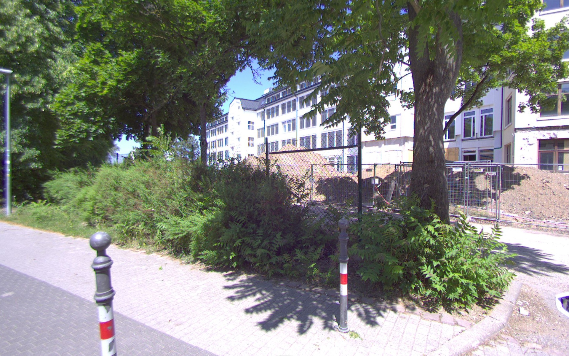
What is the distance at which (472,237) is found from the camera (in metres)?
7.40

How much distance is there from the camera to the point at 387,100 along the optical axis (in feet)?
11.6

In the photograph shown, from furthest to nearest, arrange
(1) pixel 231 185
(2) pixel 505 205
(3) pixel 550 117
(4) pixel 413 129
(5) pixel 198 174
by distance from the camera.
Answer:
(3) pixel 550 117
(2) pixel 505 205
(5) pixel 198 174
(1) pixel 231 185
(4) pixel 413 129

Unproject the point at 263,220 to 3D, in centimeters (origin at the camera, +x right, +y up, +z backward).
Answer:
(-37, -62, -462)

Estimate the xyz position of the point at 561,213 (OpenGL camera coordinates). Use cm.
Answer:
(1118, -131, -1187)

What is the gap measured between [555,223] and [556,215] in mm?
2620

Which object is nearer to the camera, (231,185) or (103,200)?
(231,185)

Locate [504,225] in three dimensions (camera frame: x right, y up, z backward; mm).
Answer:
(7025, -1388, -9425)

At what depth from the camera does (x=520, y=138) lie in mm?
24002

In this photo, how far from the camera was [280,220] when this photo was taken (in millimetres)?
5121

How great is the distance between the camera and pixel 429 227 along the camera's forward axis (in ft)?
12.7

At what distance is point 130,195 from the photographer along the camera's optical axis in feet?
21.3

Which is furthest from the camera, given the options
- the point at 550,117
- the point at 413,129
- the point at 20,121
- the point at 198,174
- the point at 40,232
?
the point at 550,117

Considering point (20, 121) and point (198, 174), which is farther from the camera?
point (20, 121)

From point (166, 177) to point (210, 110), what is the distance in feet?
40.7

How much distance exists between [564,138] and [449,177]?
52.0ft

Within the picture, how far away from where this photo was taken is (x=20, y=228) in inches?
295

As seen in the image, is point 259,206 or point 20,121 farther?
point 20,121

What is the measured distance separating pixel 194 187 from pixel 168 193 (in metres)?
0.57

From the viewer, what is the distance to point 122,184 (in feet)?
21.3

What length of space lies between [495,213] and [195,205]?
10.2m

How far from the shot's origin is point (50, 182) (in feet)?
35.7

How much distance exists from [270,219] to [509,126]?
92.7 feet
